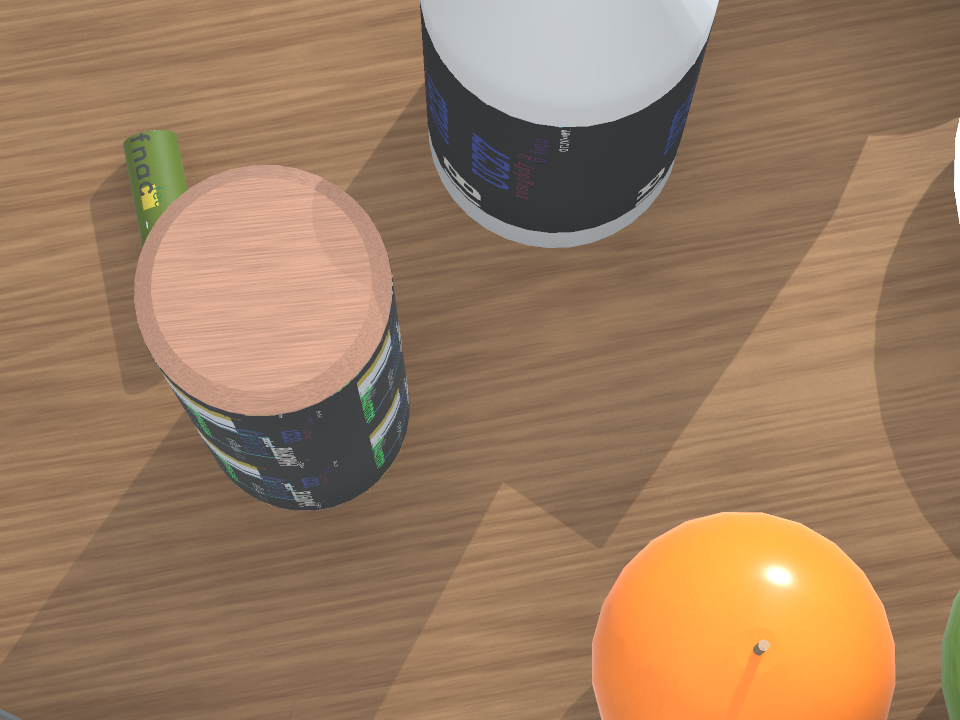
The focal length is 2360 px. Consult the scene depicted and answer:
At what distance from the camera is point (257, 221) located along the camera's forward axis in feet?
1.58

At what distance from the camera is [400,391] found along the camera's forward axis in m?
0.56

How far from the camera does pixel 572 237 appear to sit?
61.1 cm

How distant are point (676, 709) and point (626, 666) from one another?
16mm

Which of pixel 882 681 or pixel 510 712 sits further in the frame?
pixel 510 712

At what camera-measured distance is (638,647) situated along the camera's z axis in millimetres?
540

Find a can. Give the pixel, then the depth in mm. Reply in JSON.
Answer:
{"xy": [278, 333], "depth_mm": 477}

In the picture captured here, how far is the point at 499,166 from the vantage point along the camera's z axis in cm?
56.1

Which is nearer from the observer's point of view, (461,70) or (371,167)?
(461,70)

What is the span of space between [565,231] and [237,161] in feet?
0.30

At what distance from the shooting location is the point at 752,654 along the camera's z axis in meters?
0.53

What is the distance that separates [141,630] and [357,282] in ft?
0.52

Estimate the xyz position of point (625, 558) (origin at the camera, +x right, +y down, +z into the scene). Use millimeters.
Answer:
(37, 51, 602)

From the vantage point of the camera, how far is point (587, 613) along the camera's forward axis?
599mm

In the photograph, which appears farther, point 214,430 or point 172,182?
point 172,182

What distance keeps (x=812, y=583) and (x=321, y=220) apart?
0.479 feet

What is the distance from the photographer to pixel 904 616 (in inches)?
23.58

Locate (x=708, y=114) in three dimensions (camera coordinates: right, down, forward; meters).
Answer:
(0.061, -0.065, 0.628)
